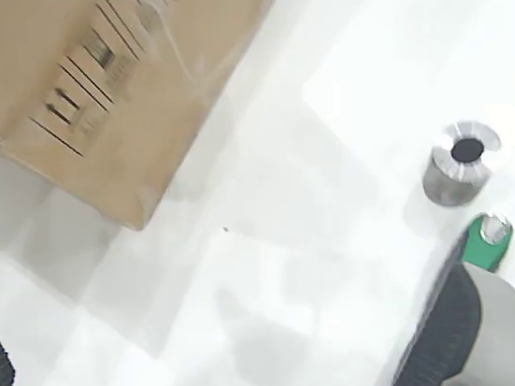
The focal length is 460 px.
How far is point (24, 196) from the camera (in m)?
0.429
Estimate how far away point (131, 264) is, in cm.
37.9
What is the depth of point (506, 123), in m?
0.308
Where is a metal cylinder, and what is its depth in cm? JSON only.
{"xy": [461, 162], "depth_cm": 26.6}
